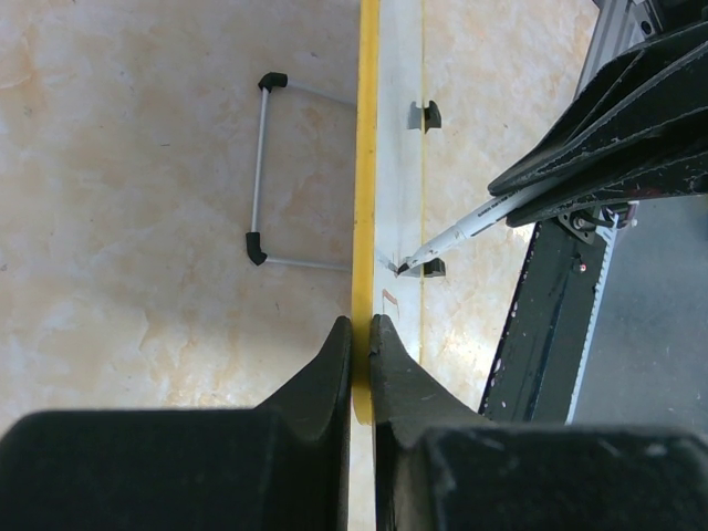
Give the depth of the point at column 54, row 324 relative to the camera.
302 mm
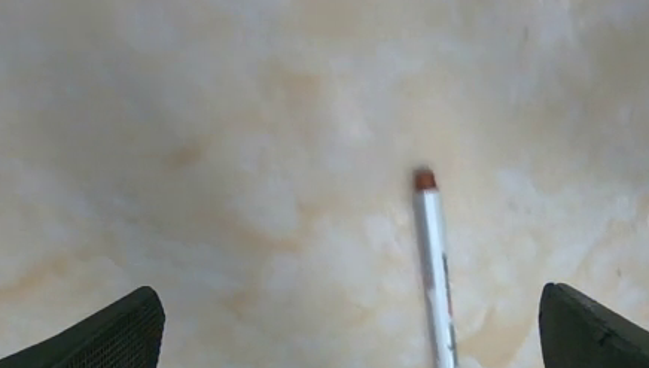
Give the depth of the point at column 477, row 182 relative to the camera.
293 mm
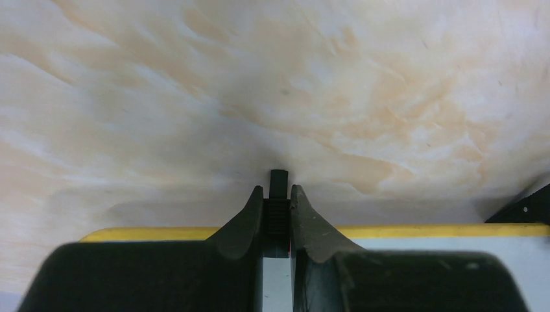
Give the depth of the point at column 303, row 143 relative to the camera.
131 mm
